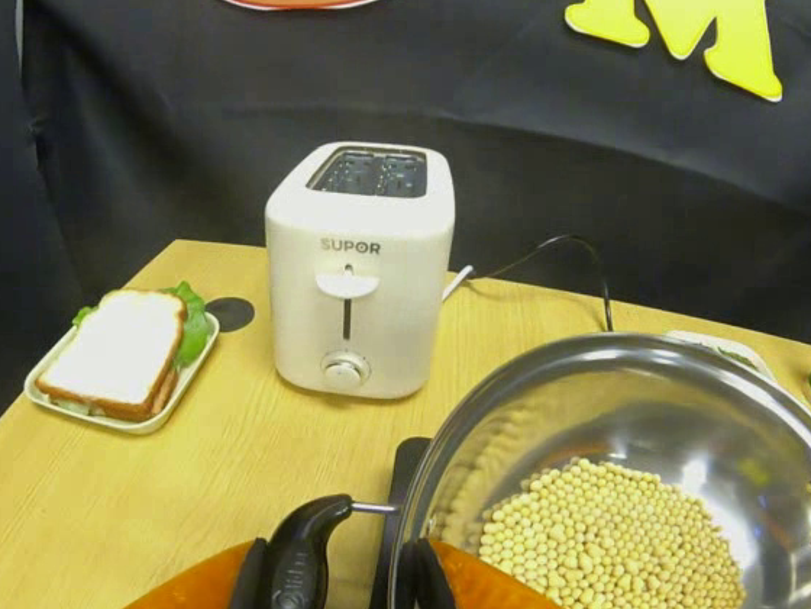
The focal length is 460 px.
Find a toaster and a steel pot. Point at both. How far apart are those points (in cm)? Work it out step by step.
Toaster: at (358, 264), depth ≈ 26.3 cm
Steel pot: at (635, 505), depth ≈ 20.4 cm
Difference across the image ≈ 21.2 cm
Depth difference = 26.3 - 20.4 = 5.9 cm
Total distance = √(difference across the image² + depth difference²) = √(21.2² + 5.9²) = 22.0 cm
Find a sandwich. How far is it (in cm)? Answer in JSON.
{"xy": [118, 354], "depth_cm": 31.2}
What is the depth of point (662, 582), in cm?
16.4
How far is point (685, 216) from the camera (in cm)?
49.2
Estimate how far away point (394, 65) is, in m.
0.438
